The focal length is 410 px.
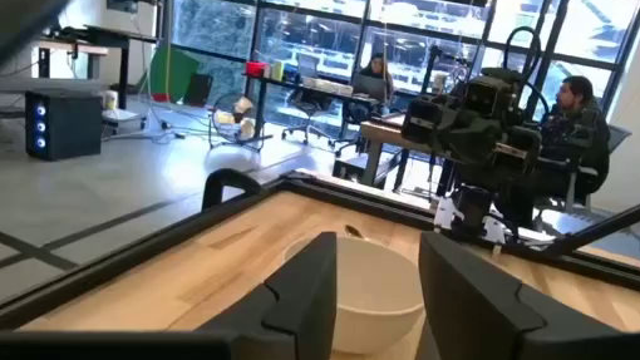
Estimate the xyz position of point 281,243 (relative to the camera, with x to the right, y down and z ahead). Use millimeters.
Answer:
(-54, 92, 588)

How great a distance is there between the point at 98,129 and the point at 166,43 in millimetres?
1924

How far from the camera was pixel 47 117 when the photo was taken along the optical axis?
126.01 inches

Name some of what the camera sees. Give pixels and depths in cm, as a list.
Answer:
- bowl (367, 294): 46.1 cm

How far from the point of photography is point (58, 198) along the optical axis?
267.6 cm

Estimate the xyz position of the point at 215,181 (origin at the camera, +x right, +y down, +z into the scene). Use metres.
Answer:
(-0.185, 0.002, 0.733)

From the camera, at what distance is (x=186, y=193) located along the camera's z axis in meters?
3.158

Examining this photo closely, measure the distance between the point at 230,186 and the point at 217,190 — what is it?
0.024 meters

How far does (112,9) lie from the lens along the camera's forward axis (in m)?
4.107

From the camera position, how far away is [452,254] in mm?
88

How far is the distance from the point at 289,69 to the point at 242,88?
0.666m

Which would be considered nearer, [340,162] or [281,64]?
[340,162]

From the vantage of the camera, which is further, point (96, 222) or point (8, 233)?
point (96, 222)

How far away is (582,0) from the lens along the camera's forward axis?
3.746 meters

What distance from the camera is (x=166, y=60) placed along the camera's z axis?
5088 millimetres

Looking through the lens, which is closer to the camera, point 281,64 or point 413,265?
point 413,265

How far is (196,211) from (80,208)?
2.252 ft

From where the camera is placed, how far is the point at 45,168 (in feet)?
10.287
